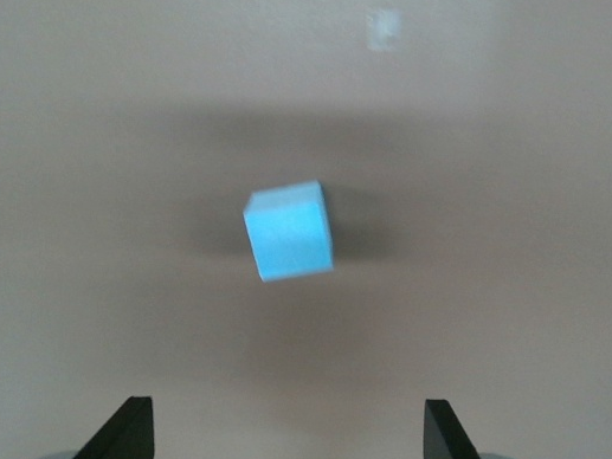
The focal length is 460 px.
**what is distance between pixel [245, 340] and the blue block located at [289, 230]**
17.0 cm

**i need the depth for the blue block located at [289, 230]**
37.3 cm

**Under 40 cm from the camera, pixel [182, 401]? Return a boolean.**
False

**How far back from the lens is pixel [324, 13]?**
36.8 cm

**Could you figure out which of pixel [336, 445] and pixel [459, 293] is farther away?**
Pixel [336, 445]

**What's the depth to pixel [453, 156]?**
40.6 cm

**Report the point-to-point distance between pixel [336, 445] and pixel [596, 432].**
30.1 cm

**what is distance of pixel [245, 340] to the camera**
48.6 cm

